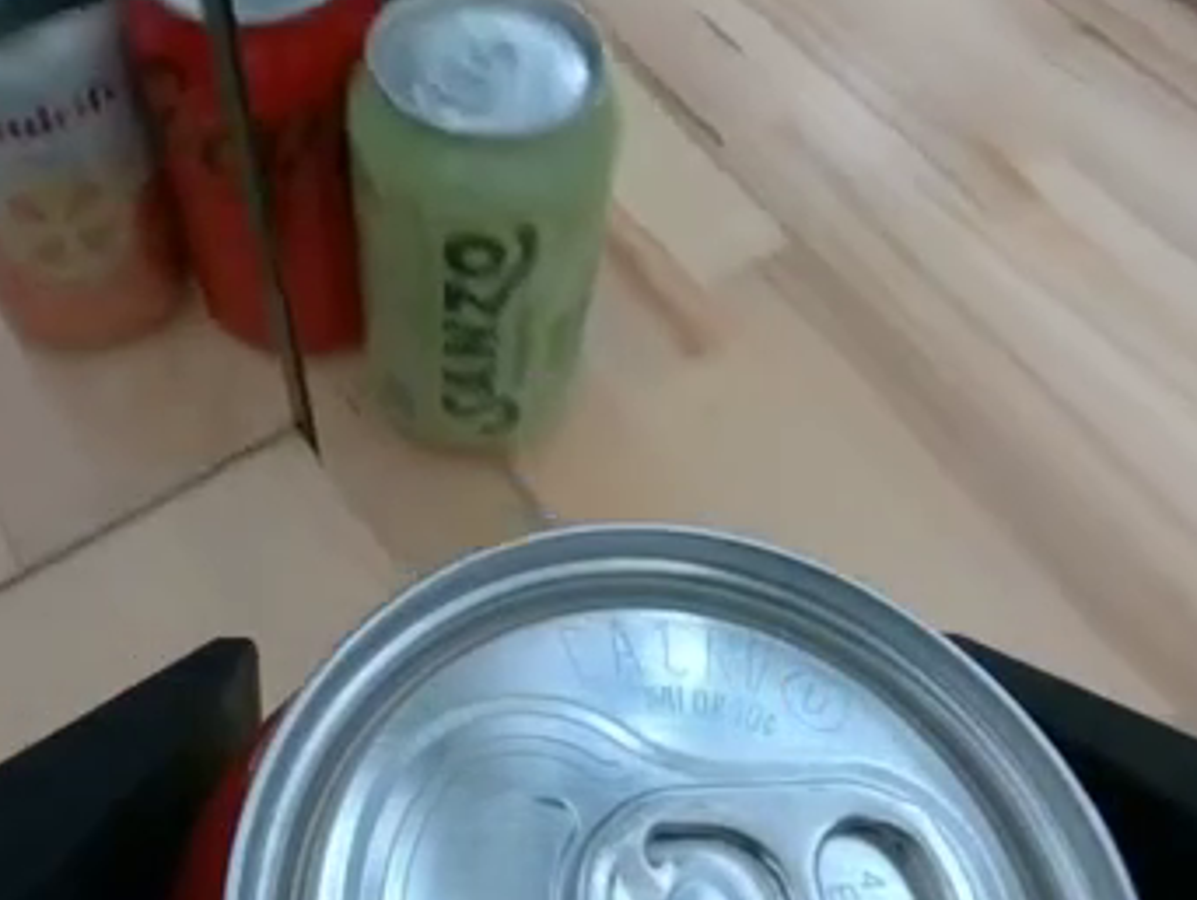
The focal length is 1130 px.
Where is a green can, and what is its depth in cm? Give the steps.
Pixel: (484, 180)
Endpoints: (358, 217), (607, 217)
Size in pixels = 607 - 358 = 249 px
Actual size ≈ 6.0 cm
Depth = focal length * actual size / size in pixels = 1130 * 6.0 / 249 = 27.2 cm
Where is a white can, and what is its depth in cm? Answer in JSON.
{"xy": [15, 106], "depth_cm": 27.6}
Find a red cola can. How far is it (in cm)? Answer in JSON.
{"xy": [306, 127], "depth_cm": 28.0}
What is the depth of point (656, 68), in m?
0.440
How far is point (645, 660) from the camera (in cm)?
7.7
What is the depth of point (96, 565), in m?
0.269
